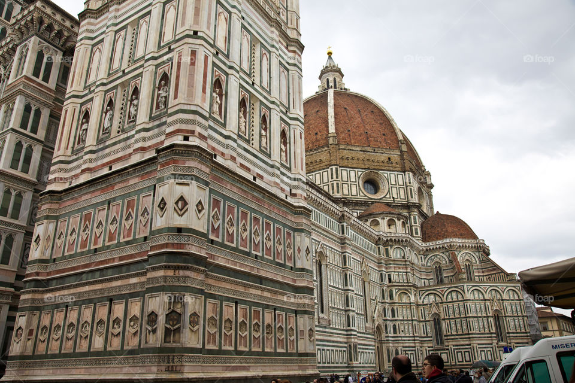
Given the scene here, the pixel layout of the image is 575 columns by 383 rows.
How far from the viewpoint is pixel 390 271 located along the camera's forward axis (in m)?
56.2

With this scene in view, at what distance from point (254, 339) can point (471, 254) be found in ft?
171

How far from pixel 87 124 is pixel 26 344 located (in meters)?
7.69

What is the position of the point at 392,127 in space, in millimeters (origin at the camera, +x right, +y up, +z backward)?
(17072, 10457, -72750)

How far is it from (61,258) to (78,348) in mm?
3212

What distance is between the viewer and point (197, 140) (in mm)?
13039

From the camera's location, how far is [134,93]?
15320 millimetres

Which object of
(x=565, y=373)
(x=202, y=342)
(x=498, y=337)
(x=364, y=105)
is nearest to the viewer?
(x=565, y=373)

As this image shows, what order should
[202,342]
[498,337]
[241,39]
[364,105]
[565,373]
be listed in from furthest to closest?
1. [364,105]
2. [498,337]
3. [241,39]
4. [202,342]
5. [565,373]

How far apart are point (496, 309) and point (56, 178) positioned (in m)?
51.5

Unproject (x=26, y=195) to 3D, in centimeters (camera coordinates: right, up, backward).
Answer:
(-1103, -16, -1889)

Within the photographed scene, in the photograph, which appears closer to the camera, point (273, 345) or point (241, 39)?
point (273, 345)

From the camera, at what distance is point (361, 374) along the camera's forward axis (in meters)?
41.3

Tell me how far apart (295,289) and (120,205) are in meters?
6.62

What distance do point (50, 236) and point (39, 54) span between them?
1014 cm

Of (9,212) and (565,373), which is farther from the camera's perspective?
(9,212)

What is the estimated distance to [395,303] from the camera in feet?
179

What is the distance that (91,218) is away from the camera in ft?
47.2

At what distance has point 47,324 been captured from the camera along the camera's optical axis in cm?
1389

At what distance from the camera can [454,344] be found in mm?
52750

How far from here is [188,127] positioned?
1312 cm

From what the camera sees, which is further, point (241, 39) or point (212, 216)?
point (241, 39)

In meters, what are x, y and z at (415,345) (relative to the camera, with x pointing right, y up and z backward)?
(15.18, -18.31, -53.19)
